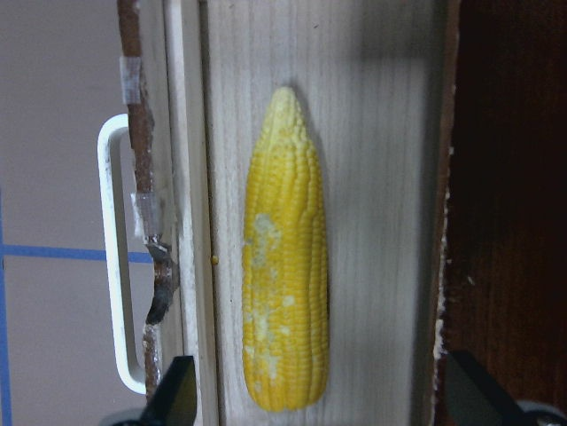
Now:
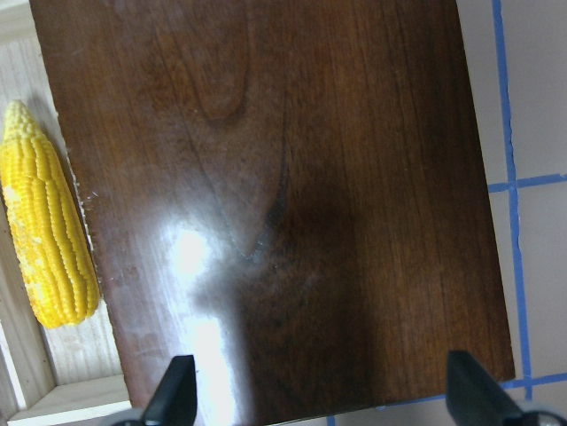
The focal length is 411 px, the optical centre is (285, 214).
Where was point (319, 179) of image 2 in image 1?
out of view
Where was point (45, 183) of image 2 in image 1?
[313, 222]
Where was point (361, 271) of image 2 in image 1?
out of view
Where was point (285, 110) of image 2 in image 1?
out of view
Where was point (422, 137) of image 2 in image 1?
out of view
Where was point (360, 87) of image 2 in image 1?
out of view
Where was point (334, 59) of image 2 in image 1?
out of view
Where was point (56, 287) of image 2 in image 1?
[297, 367]
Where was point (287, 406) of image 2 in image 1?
out of view
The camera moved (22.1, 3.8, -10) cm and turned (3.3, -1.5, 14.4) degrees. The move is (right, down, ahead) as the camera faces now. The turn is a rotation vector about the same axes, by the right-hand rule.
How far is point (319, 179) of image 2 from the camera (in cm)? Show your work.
Match in image 1: out of view, so can't triangulate
Depth by eye ≈ 25.4 cm
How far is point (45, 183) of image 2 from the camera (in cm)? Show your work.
Match in image 1: (313, 222)
Lens distortion: small
With the camera's turn undone = (313, 222) rotated by (-3.3, 1.5, -14.4) degrees = (328, 237)
Parallax in x = 328 - 45 = 283 px
Pixels from centre = 328 - 285 = 43 px
Depth = (focal length × move right - pixels from centre × move ahead) / parallax = (411 × 22.1 - 43 × (-10)) / 283 = (9083.1 - (-430)) / 283 = 9513.1 / 283 = 33.6 cm
